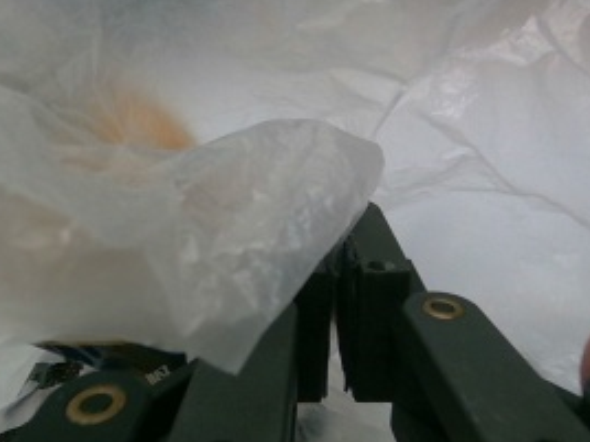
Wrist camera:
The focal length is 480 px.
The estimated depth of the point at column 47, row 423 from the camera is 2 inches.
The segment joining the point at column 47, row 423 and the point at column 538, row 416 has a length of 2 inches.
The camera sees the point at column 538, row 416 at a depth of 2 inches.
